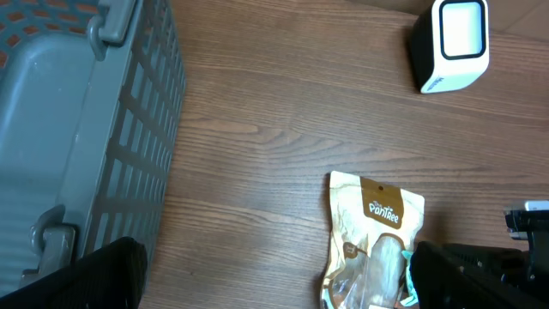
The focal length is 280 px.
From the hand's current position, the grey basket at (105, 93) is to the left.
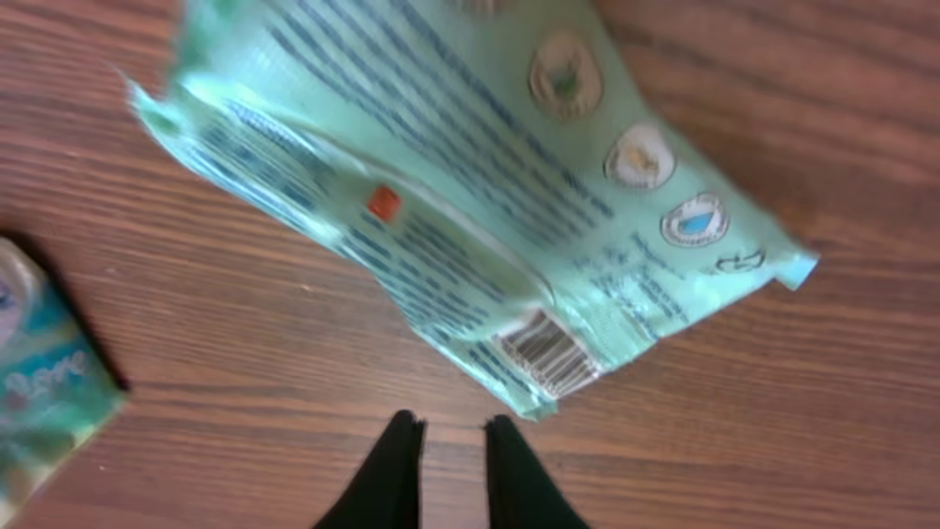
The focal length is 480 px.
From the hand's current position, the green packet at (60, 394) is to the left.
